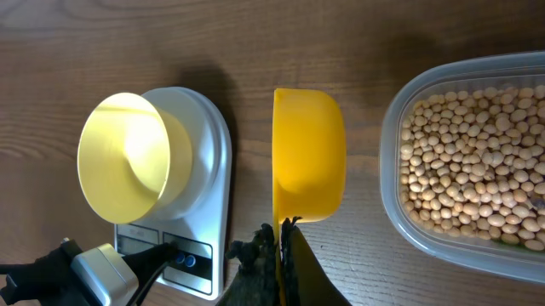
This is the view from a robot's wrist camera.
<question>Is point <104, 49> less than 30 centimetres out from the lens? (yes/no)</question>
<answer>no</answer>
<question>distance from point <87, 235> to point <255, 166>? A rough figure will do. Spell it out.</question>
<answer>twenty-eight centimetres</answer>
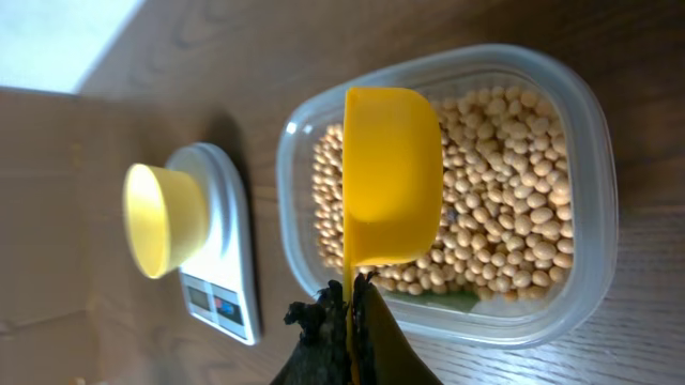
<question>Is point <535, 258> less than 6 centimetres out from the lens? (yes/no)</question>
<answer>no</answer>
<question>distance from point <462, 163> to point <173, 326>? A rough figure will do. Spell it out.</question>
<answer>fifty-six centimetres</answer>
